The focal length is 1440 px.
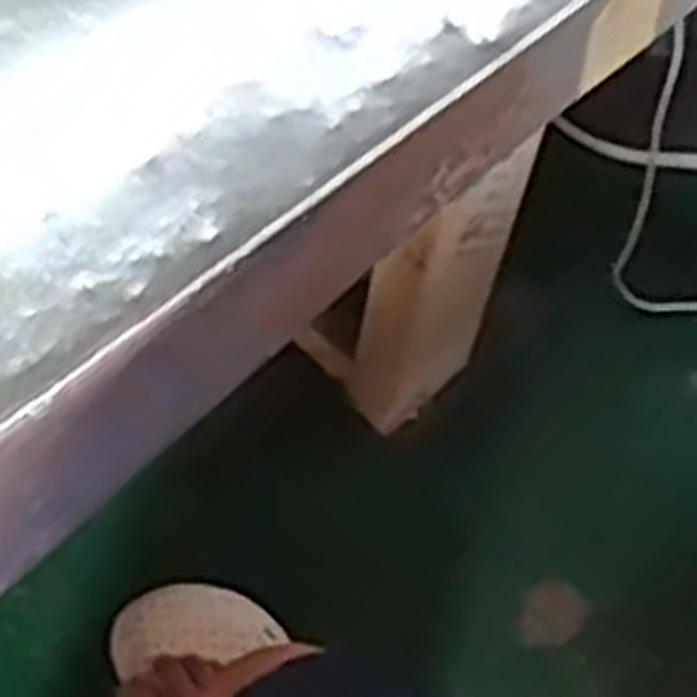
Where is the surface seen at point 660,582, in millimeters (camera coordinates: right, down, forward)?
(233, 175, 1100)

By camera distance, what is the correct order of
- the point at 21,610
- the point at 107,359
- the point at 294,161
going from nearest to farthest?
the point at 107,359 → the point at 294,161 → the point at 21,610

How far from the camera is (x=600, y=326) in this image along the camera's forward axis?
1165 mm

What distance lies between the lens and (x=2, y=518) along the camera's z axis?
38.9cm

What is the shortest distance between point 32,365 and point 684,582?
0.806m

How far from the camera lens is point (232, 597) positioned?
1.009 metres

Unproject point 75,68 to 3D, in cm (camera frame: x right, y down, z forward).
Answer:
(-8.6, -8.9, 44.7)

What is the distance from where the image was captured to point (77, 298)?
406mm

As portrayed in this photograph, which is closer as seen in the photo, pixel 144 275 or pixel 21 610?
pixel 144 275

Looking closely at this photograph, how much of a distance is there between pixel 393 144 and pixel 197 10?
80 mm

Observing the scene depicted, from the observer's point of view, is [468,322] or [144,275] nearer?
[144,275]

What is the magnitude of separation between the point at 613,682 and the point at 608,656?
0.064ft

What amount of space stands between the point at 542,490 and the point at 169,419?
2.602 ft

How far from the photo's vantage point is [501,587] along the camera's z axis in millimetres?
1150

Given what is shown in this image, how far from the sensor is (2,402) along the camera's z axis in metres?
0.384

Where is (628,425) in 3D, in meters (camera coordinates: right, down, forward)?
(0.225, 0.061, 1.172)

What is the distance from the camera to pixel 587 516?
3.851 feet

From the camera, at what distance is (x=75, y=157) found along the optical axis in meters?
0.432

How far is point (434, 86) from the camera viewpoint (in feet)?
1.473

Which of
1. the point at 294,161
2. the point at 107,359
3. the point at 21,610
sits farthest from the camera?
the point at 21,610

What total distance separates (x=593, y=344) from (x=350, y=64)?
74.6 cm

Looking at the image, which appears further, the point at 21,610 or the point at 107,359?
the point at 21,610

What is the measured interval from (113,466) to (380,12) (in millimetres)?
174
